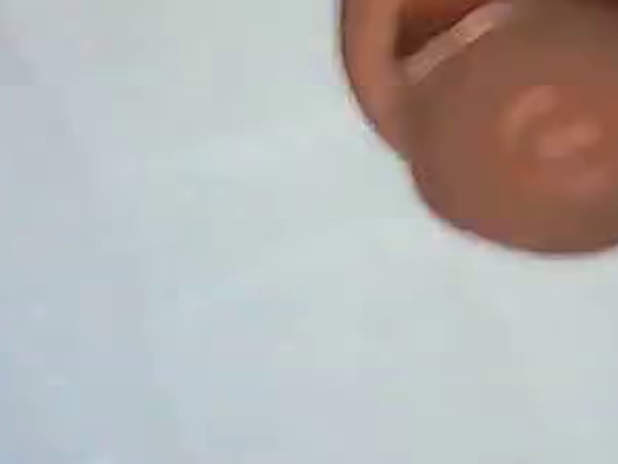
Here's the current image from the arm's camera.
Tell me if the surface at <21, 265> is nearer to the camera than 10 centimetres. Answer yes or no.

no

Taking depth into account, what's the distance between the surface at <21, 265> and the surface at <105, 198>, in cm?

Close to 2.6 centimetres.

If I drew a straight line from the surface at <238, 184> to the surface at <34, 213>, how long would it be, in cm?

Roughly 5.2 centimetres.

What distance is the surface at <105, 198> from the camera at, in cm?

Estimated at 24.1 centimetres.

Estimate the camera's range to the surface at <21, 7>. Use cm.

I'd estimate 25.3 centimetres.

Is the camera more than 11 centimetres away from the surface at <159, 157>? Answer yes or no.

yes

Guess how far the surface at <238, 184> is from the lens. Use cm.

Approximately 24.9 centimetres.

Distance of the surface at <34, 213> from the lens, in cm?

23.7 centimetres from the camera.

